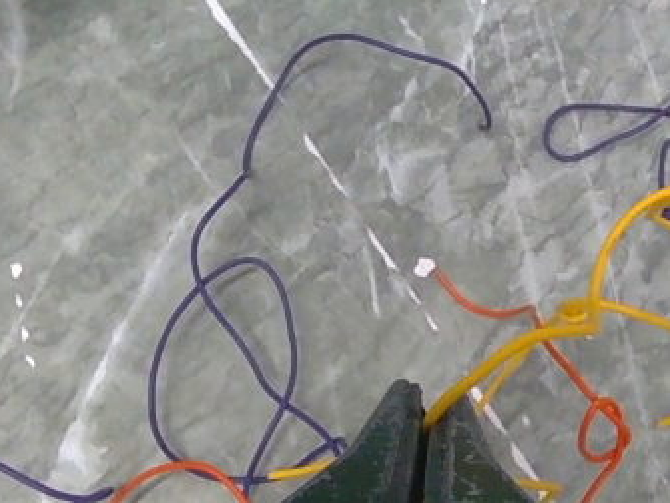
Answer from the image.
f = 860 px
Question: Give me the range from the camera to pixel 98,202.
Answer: 29.3 cm

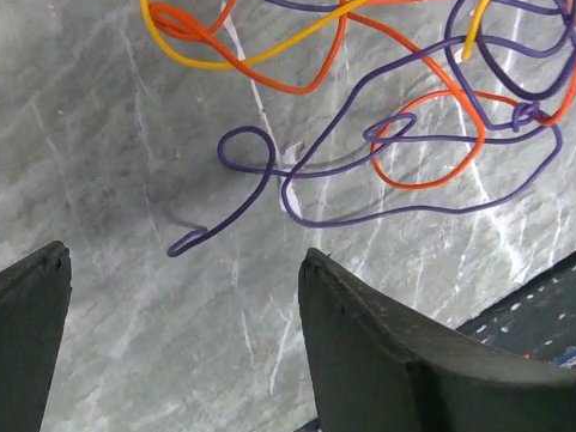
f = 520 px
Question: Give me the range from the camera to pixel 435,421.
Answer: 6.5 cm

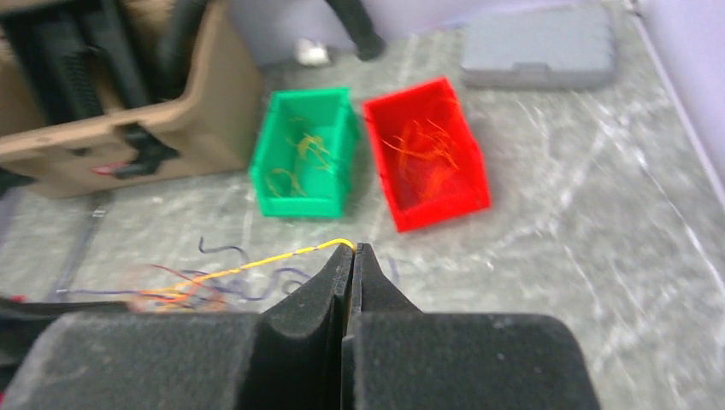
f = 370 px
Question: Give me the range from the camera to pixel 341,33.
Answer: 65.6 cm

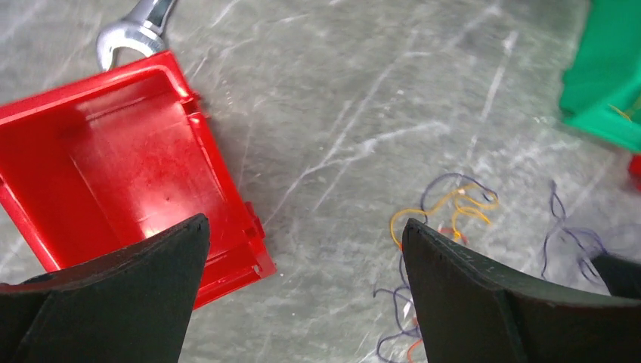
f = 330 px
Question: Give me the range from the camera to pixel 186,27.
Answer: 25.9 cm

